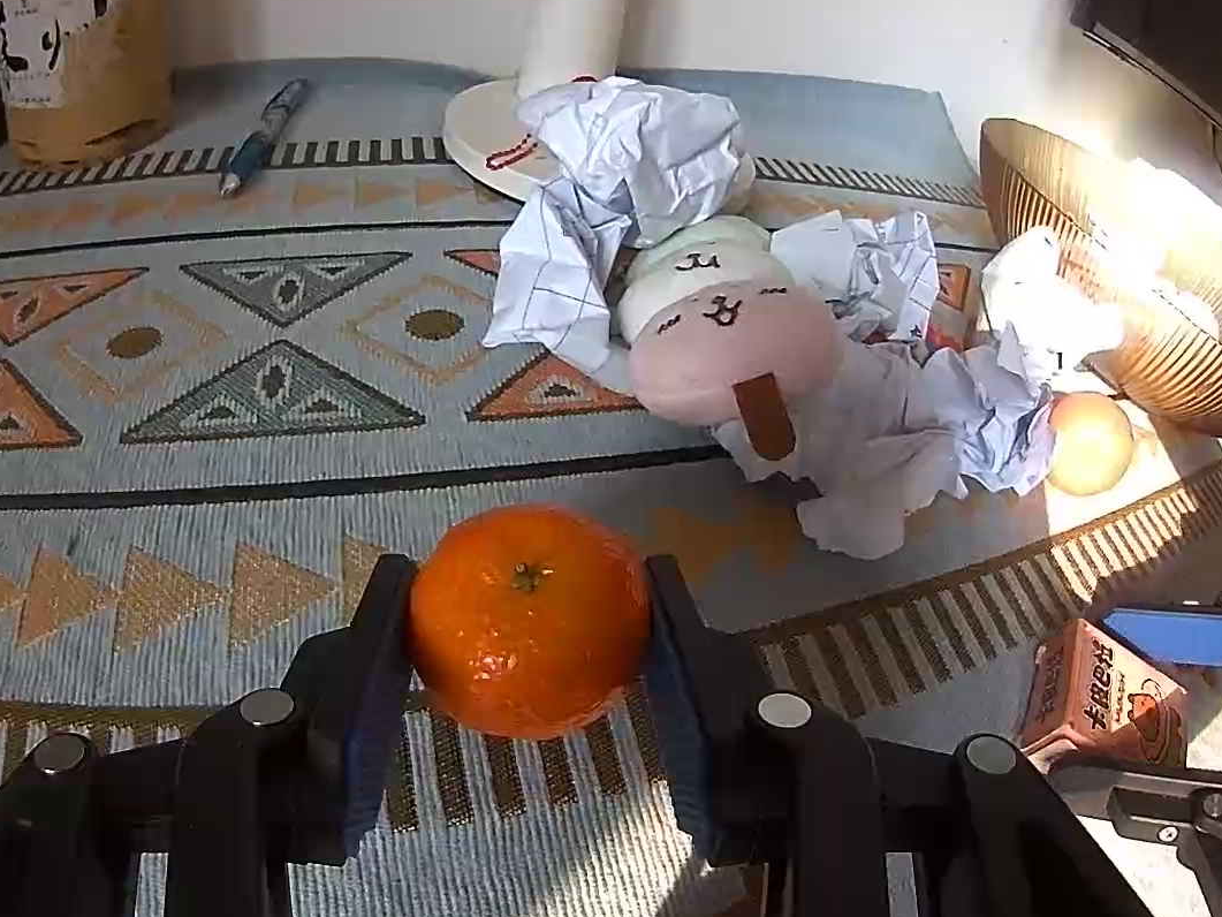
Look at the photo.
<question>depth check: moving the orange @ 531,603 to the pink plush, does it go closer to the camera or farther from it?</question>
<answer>farther</answer>
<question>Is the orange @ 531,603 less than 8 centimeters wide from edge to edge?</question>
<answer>yep</answer>
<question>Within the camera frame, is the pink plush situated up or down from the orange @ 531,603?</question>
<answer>up</answer>
